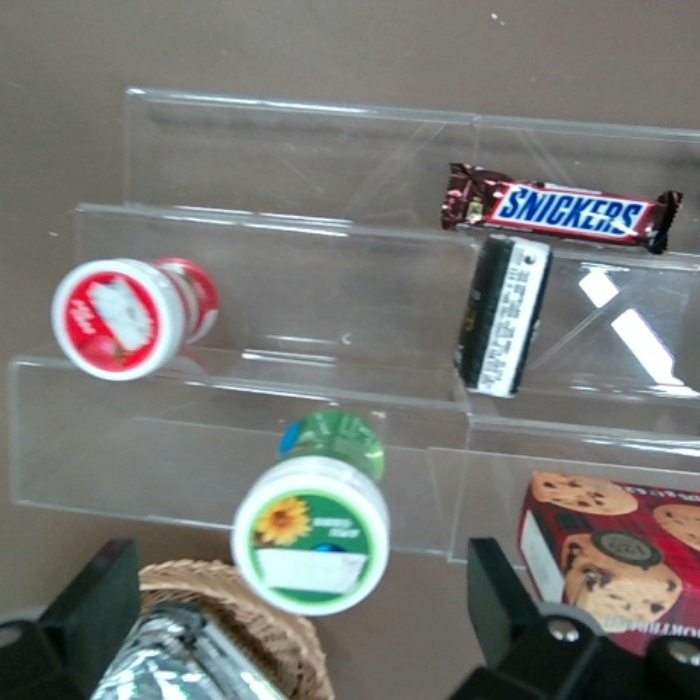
How far does the hand need to go straight ahead to be even with the green-and-orange label at column 312, row 531 (centimetres)? Digits only.
3.9
